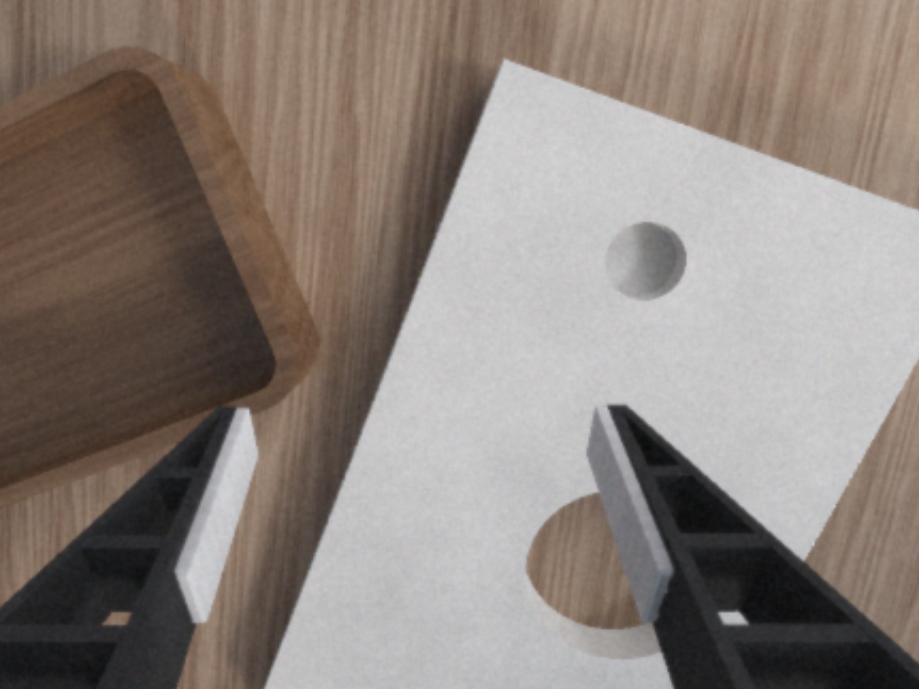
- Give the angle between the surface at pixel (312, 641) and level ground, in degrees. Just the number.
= 0
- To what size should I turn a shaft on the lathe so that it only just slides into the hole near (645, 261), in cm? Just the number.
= 1.8
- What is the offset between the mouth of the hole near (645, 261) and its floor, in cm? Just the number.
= 0.7
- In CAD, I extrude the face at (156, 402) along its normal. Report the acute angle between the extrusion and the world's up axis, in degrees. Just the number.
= 0
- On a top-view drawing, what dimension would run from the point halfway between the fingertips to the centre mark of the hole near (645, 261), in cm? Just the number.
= 5.5
